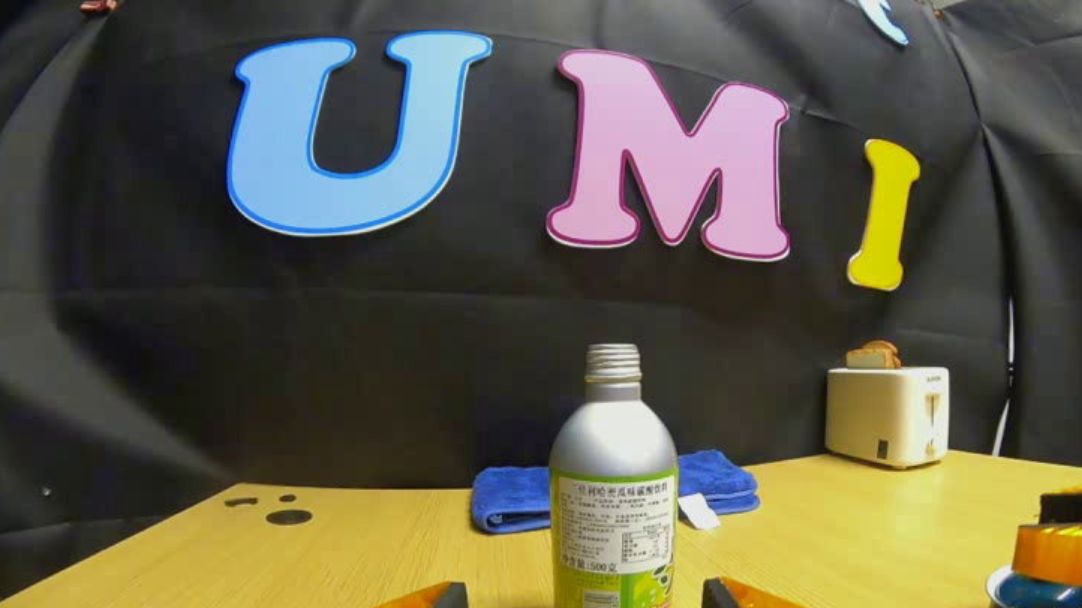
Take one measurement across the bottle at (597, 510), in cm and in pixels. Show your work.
Actual span ~ 5.3 cm
Opposite edges: (552, 510), (676, 510)
Span in pixels = 676 - 552 = 124 px
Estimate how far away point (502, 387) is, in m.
0.525
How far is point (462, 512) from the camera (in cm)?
47.3
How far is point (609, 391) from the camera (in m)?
0.202
